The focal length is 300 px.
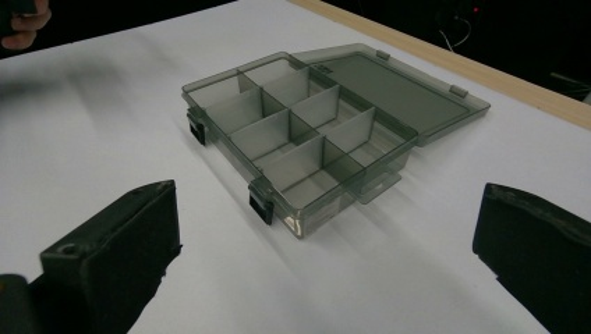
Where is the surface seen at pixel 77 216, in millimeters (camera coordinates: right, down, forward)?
(-181, 41, 250)

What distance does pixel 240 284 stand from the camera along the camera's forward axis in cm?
20.8

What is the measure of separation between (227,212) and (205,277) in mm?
56

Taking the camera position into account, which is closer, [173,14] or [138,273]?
[138,273]

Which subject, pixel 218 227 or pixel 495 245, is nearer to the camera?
pixel 495 245

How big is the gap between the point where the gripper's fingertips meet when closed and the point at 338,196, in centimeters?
10.5

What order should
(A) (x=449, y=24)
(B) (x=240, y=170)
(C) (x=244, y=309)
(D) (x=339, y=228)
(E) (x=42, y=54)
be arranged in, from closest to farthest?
1. (C) (x=244, y=309)
2. (D) (x=339, y=228)
3. (B) (x=240, y=170)
4. (E) (x=42, y=54)
5. (A) (x=449, y=24)

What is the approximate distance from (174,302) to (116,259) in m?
0.161

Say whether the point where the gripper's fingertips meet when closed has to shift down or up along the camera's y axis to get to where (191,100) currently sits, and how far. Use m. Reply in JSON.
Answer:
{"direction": "up", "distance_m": 0.070}

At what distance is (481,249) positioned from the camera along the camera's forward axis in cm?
8.2

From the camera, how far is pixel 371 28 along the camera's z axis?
1.673 ft

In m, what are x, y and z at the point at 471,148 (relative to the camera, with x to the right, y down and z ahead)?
(0.173, -0.018, 0.296)

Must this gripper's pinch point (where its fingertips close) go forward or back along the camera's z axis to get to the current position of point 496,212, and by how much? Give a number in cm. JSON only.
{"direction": "back", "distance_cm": 3.7}

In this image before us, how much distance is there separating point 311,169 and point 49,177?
0.244 meters

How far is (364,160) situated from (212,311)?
179mm

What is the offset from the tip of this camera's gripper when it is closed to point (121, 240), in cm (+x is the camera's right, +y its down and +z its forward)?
(-4.5, 0.9, -4.9)

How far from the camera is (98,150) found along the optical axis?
1.002 ft

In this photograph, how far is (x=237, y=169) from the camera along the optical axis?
275mm

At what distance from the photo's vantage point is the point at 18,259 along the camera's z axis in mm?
224

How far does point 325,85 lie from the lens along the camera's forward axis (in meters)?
0.326

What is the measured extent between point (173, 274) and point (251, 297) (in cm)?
5.9

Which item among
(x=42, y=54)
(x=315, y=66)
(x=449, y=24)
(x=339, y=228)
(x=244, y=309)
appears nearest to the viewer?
(x=244, y=309)

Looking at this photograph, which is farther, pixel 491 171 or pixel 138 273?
pixel 491 171

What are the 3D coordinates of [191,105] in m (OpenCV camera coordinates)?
(-0.101, -0.060, 0.296)

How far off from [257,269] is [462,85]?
337 mm

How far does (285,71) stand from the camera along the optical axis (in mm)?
370

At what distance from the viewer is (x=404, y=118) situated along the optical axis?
326mm
